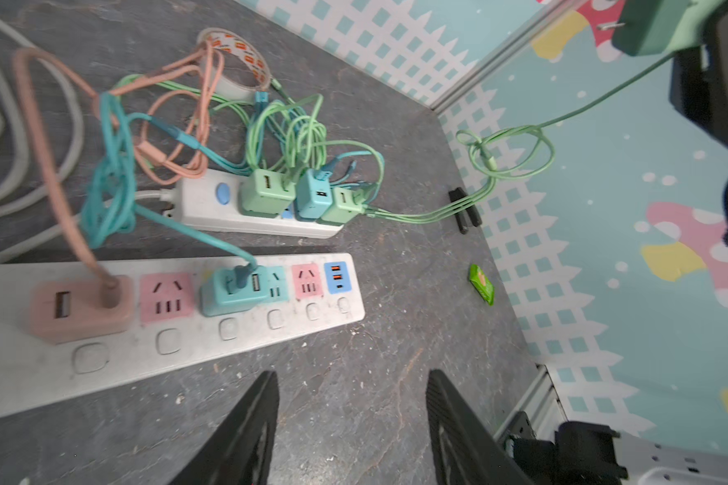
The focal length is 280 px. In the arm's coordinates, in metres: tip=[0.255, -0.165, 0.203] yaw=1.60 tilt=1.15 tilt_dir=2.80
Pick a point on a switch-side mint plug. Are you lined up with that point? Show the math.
Switch-side mint plug: pixel (264, 191)
Spot straight below the gripper: (200, 400)
Error right in the picture ≈ -0.005 m (measured in the arm's xy plane; from this camera angle, the point appears right of the landing spot)
Error up in the picture ≈ 0.147 m
Picture right, in the arm's axes = (cos(yaw), sin(yaw)) = (cos(1.60), sin(1.60)) = (-0.029, 1.000)
Picture up, in the arm's axes = (-sin(yaw), cos(yaw)) = (-1.000, -0.029)
Move = error right × picture right + error up × picture up = -0.005 × (-0.029, 1.000) + 0.147 × (-1.000, -0.029) = (-0.147, -0.009) m
Target = tip + move = (0.255, -0.165) + (-0.147, -0.009) = (0.108, -0.174) m
Distance to move = √((-0.147)² + (-0.009)²) = 0.147 m
Lined up (within 0.02 m)? 0.147 ≥ 0.02, so no
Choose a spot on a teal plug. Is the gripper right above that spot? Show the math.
Teal plug: pixel (233, 290)
Spot straight below the gripper: (200, 400)
Error right in the picture ≈ -0.015 m (measured in the arm's xy plane; from this camera angle, the point appears right of the landing spot)
Error up in the picture ≈ 0.058 m
Picture right, in the arm's axes = (cos(yaw), sin(yaw)) = (cos(1.60), sin(1.60)) = (-0.029, 1.000)
Picture up, in the arm's axes = (-sin(yaw), cos(yaw)) = (-1.000, -0.029)
Move = error right × picture right + error up × picture up = -0.015 × (-0.029, 1.000) + 0.058 × (-1.000, -0.029) = (-0.058, -0.017) m
Target = tip + move = (0.255, -0.165) + (-0.058, -0.017) = (0.197, -0.182) m
Distance to move = √((-0.058)² + (-0.017)²) = 0.060 m
Lined up (within 0.02 m)? 0.060 ≥ 0.02, so no
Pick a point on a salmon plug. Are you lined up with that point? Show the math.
Salmon plug: pixel (78, 307)
Spot straight below the gripper: (200, 400)
Error right in the picture ≈ -0.087 m
Error up in the picture ≈ 0.036 m
Picture right, in the arm's axes = (cos(yaw), sin(yaw)) = (cos(1.60), sin(1.60)) = (-0.029, 1.000)
Picture up, in the arm's axes = (-sin(yaw), cos(yaw)) = (-1.000, -0.029)
Move = error right × picture right + error up × picture up = -0.087 × (-0.029, 1.000) + 0.036 × (-1.000, -0.029) = (-0.033, -0.088) m
Target = tip + move = (0.255, -0.165) + (-0.033, -0.088) = (0.222, -0.253) m
Distance to move = √((-0.033)² + (-0.088)²) = 0.094 m
Lined up (within 0.02 m)? 0.094 ≥ 0.02, so no
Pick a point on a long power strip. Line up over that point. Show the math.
Long power strip: pixel (155, 362)
Spot straight below the gripper: (200, 400)
Error right in the picture ≈ -0.041 m
Error up in the picture ≈ 0.019 m
Picture right, in the arm's axes = (cos(yaw), sin(yaw)) = (cos(1.60), sin(1.60)) = (-0.029, 1.000)
Picture up, in the arm's axes = (-sin(yaw), cos(yaw)) = (-1.000, -0.029)
Move = error right × picture right + error up × picture up = -0.041 × (-0.029, 1.000) + 0.019 × (-1.000, -0.029) = (-0.018, -0.042) m
Target = tip + move = (0.255, -0.165) + (-0.018, -0.042) = (0.237, -0.207) m
Distance to move = √((-0.018)² + (-0.042)²) = 0.046 m
Lined up before the move (within 0.02 m)? 0.046 ≥ 0.02, so no
